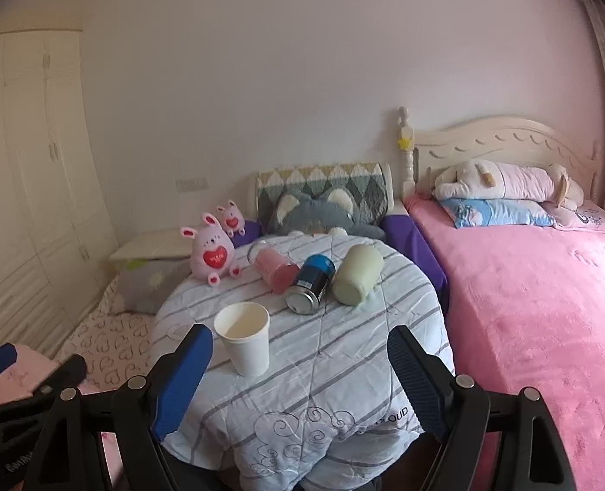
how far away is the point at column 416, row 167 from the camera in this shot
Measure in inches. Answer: Approximately 52.6 inches
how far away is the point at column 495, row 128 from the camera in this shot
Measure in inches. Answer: Approximately 44.5 inches
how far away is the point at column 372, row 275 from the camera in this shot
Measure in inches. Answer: Approximately 18.3 inches
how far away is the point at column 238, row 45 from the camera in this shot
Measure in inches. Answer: Approximately 47.0 inches
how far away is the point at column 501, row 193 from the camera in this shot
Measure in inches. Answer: Approximately 41.4 inches
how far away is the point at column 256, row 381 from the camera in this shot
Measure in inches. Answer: Approximately 13.1 inches
